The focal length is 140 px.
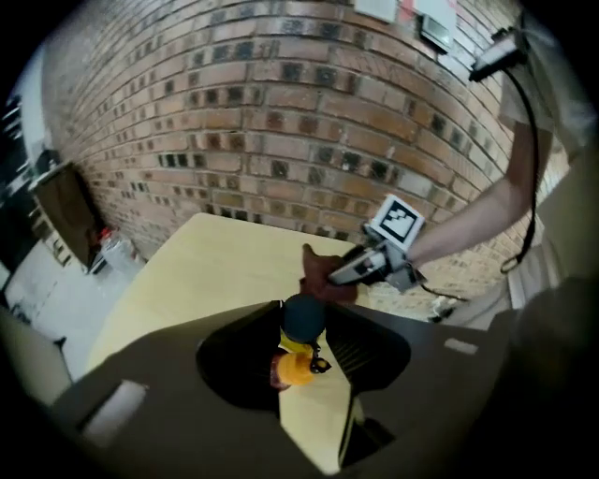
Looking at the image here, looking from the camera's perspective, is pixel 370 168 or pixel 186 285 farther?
pixel 370 168

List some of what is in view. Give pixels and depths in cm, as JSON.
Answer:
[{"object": "small bottle", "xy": [298, 339], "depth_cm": 9.1}]

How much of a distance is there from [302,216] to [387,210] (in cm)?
28.6

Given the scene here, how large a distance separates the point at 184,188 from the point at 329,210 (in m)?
0.53

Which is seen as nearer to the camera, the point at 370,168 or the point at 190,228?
the point at 370,168

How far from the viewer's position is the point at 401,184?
1.116ft

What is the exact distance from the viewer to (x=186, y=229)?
0.40m

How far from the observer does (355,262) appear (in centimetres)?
22.5

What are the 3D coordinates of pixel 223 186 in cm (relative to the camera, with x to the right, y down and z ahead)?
(-25.1, -15.5, 40.6)

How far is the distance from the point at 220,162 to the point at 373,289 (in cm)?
88.0

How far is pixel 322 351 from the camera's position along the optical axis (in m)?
0.23

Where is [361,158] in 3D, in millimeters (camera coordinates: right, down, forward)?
(153, -194, 317)

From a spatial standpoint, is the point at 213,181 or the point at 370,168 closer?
the point at 370,168

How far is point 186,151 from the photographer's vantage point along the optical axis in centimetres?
32.9

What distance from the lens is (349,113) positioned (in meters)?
0.25

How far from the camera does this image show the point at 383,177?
1.106 feet

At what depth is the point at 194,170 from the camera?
1.223 feet

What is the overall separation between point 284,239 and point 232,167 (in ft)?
0.88
